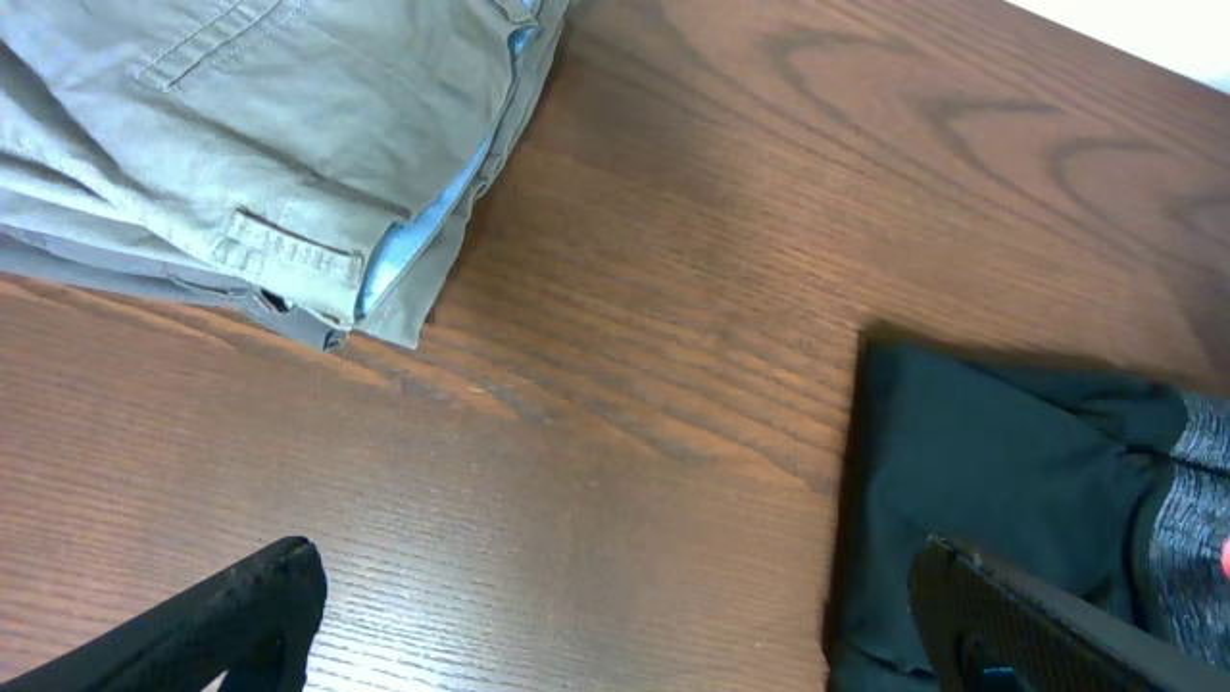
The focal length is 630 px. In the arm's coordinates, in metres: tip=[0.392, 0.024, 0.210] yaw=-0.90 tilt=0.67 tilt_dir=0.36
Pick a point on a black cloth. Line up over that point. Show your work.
Black cloth: at (1009, 462)
Spot straight below the gripper: (512, 488)
Offset right in the picture ≈ 0.262 m
Offset up in the picture ≈ 0.015 m
Picture right, in the arm's axes = (cos(yaw), sin(yaw)) = (cos(-0.90), sin(-0.90)) = (0.622, -0.783)
Picture up, in the arm's axes = (-sin(yaw), cos(yaw)) = (0.783, 0.622)
Move = offset right * picture right + offset up * picture up = 0.262 * (0.622, -0.783) + 0.015 * (0.783, 0.622) = (0.175, -0.196) m
New position = tip + move = (0.392, 0.024) + (0.175, -0.196) = (0.567, -0.172) m
Length of the move = sqrt(0.175^2 + (-0.196)^2) = 0.263 m
Lined up already (within 0.02 m)? 0.263 >= 0.02, so no
